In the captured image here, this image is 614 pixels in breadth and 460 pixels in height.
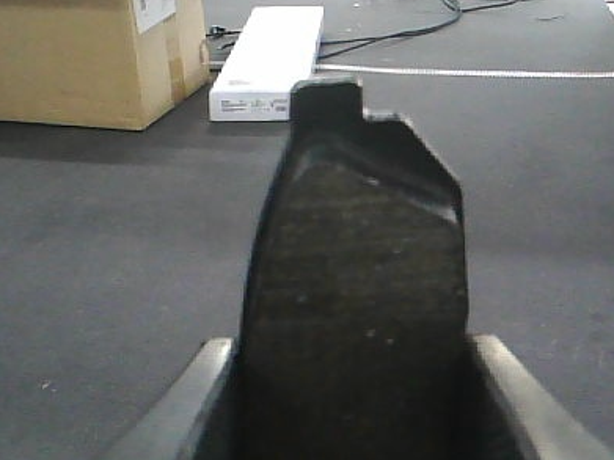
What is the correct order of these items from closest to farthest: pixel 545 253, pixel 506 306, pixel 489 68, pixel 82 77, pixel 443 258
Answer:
pixel 443 258, pixel 506 306, pixel 545 253, pixel 82 77, pixel 489 68

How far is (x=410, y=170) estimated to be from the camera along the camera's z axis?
0.382 ft

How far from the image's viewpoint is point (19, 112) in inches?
38.58

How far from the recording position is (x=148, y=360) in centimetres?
62.9

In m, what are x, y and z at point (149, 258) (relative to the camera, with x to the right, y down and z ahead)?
(-0.154, 0.028, 0.775)

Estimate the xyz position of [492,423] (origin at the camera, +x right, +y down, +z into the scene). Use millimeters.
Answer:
(24, 25, 99)

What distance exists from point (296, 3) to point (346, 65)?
0.584 meters

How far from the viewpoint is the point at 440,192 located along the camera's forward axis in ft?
0.379

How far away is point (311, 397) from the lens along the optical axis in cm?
11.8

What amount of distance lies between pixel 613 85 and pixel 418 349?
1.195m

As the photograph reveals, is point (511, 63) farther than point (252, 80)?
Yes

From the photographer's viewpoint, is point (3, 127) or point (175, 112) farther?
point (175, 112)

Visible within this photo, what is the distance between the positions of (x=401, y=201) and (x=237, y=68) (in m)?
1.108

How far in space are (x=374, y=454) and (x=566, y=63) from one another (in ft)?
4.324

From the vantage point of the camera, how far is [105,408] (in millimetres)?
581

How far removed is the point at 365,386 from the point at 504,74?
123.6 centimetres

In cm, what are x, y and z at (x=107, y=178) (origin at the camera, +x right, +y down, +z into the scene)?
(-24.1, -6.3, 95.9)

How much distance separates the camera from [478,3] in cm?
176.8

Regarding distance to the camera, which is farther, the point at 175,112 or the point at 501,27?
the point at 501,27

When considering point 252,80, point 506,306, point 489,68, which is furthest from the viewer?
point 489,68

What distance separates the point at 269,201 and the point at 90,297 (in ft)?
2.079

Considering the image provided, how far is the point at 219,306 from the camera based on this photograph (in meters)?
0.693

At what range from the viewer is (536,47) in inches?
56.01
